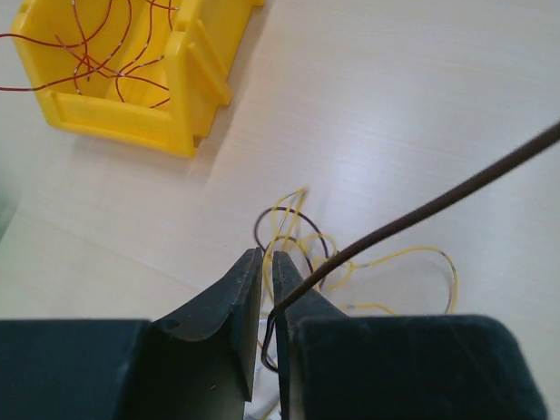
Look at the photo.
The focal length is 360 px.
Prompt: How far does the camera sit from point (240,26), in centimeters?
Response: 26.9 cm

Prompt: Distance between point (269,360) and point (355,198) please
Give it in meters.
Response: 0.115 m

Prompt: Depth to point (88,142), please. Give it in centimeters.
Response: 28.4 cm

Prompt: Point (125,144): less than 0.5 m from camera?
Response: yes

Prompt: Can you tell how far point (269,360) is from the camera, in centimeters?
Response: 21.4 cm

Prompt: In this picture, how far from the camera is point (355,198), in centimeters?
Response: 23.1 cm

